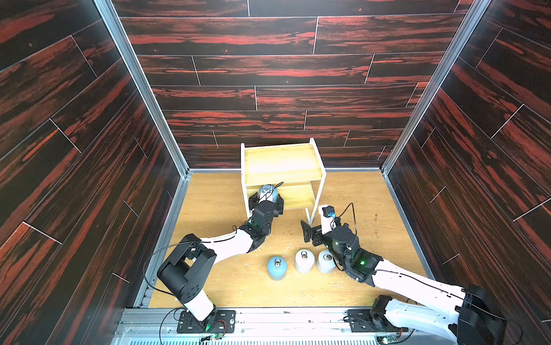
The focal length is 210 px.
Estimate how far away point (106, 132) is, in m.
0.697
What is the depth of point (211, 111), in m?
0.965
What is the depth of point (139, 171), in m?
0.867
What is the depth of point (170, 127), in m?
1.039
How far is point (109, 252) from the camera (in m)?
0.710
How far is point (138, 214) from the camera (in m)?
0.862
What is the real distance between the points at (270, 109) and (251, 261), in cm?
67.2
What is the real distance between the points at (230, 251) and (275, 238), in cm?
41.7
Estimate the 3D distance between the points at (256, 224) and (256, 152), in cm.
30.3
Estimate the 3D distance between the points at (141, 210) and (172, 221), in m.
0.182
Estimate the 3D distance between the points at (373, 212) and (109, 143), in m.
1.136
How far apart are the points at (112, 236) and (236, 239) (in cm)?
47.8
